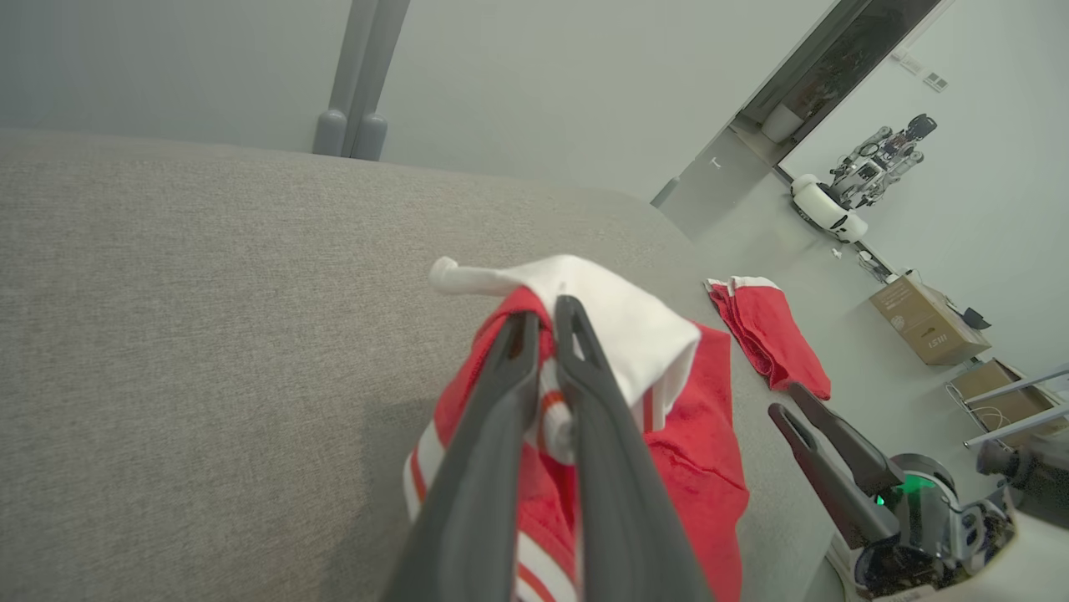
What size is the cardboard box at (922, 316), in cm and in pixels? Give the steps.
True span ≈ 61.8 cm
Edge pixels: (890, 284), (965, 360)
Span in pixels = sqrt((965 - 890)^2 + (360 - 284)^2) = 107 px
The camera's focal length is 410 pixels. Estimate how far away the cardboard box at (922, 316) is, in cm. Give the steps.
Distance = focal length * true span / span in pixels = 410 * 61.8 / 107 = 236.8 cm
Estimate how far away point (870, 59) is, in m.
3.287
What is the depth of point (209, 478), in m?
0.164
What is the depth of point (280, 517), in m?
0.168
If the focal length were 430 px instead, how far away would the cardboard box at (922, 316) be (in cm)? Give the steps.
Distance = focal length * true span / span in pixels = 430 * 61.8 / 107 = 248.4 cm
